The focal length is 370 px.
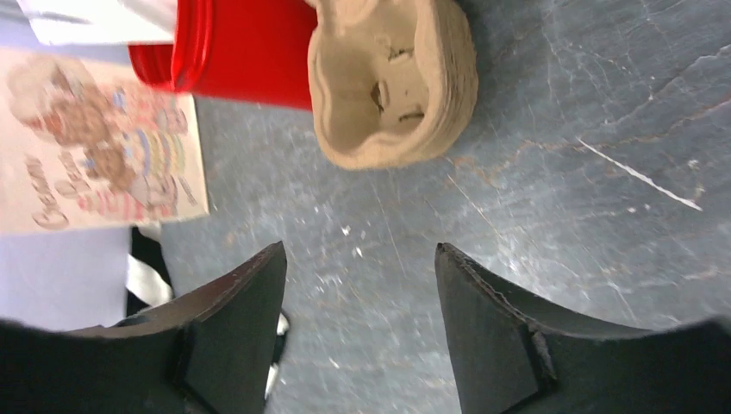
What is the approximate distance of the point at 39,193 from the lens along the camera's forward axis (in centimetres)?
41.2

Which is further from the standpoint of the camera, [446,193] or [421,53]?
[446,193]

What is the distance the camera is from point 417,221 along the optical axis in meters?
0.303

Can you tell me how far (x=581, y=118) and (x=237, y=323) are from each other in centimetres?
22.0

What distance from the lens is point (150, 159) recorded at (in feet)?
1.656

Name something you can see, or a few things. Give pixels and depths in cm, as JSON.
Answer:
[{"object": "carrier", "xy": [396, 82], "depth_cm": 26.2}]

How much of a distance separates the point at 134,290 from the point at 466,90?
70.7 centimetres

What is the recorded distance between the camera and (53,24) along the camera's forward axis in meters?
0.272

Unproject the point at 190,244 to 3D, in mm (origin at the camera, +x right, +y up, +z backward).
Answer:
(-286, -60, -612)

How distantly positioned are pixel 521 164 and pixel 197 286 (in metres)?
0.542

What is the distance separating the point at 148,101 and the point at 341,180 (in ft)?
1.102

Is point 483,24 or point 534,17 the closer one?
point 534,17

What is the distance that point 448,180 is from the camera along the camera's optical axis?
0.923 ft

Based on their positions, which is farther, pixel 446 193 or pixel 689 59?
pixel 446 193

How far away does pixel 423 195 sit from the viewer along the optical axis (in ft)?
0.976

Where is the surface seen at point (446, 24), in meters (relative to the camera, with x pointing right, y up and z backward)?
(0.044, 0.098, -0.198)

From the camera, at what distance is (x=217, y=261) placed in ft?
1.794

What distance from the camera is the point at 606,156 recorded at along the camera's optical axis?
0.695 feet
